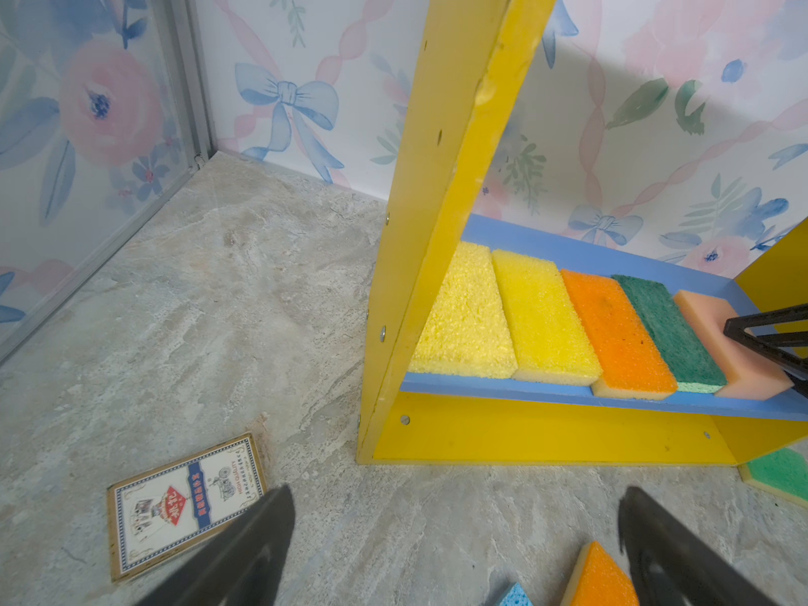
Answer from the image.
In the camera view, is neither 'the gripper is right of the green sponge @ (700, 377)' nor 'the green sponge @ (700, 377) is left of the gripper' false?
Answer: no
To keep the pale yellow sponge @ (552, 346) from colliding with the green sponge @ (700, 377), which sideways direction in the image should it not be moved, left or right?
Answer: right
